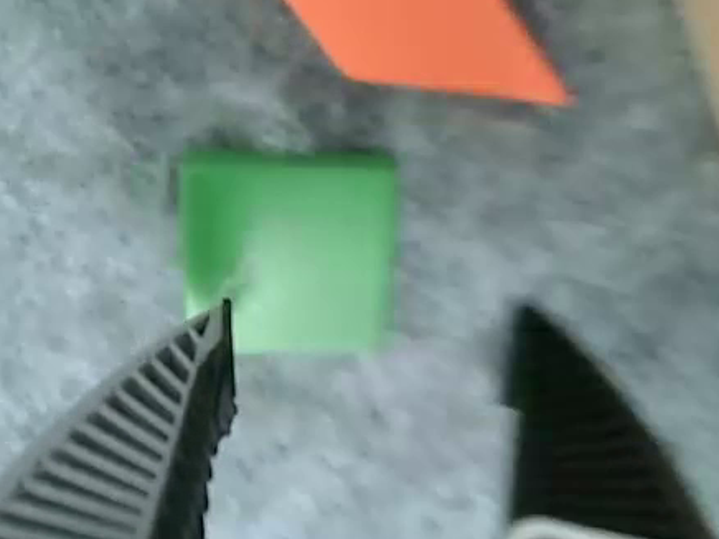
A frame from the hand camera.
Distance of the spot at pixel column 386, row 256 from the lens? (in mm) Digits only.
125
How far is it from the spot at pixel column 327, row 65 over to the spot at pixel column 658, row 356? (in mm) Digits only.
85
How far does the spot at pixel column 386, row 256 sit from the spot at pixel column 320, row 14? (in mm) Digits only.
41
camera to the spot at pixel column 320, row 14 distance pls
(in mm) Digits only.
107
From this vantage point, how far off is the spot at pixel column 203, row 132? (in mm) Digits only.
123
